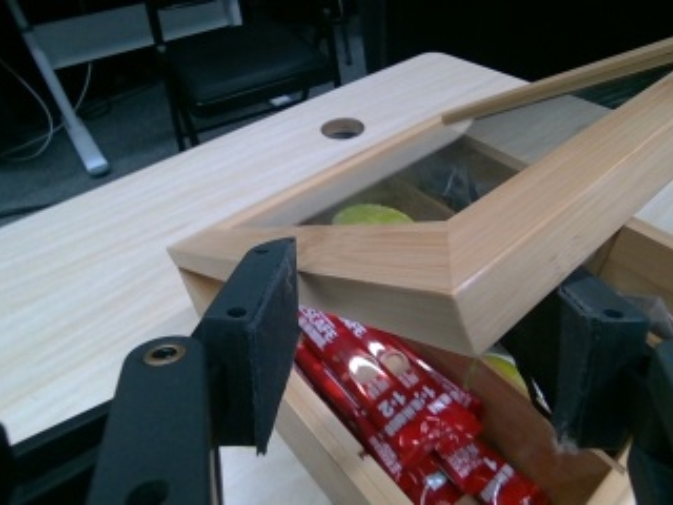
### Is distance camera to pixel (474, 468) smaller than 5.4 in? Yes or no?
no

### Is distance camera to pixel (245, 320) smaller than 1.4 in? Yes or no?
no

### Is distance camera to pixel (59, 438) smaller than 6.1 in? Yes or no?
yes

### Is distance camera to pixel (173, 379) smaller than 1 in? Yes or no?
no

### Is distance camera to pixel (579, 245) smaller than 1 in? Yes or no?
no

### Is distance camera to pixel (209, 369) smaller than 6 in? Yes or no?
yes

